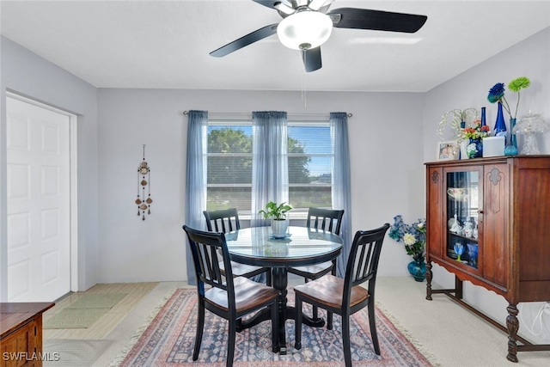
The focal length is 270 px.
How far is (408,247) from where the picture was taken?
351 cm

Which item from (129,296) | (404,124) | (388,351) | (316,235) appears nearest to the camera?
(388,351)

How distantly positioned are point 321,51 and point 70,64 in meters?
2.55

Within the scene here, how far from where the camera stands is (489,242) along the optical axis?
86.7 inches

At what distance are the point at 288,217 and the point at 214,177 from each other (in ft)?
3.69

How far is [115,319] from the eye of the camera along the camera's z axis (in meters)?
2.61

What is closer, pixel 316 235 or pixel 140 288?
pixel 316 235

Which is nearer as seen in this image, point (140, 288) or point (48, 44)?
point (48, 44)

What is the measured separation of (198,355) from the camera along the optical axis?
81.0 inches

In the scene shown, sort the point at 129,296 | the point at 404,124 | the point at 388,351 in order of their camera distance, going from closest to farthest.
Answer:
the point at 388,351 → the point at 129,296 → the point at 404,124

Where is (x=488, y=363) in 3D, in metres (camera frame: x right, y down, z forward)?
(1.60, 1.35, 2.00)

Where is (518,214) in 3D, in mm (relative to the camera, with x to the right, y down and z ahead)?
(1806, 229, 1976)

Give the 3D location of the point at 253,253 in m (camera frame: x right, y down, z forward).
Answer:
(-0.16, 0.53, 2.02)

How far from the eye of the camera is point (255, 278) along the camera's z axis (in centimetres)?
340

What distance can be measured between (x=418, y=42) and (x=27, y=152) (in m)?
3.82

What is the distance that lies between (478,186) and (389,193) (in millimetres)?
1349

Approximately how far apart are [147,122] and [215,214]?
1.62 m

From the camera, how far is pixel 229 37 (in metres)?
2.23

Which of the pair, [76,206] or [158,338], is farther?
[76,206]

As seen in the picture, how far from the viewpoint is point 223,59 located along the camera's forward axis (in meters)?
2.65

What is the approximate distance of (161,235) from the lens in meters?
3.52

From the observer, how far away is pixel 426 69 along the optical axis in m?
2.89

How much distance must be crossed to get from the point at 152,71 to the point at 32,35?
0.99 meters
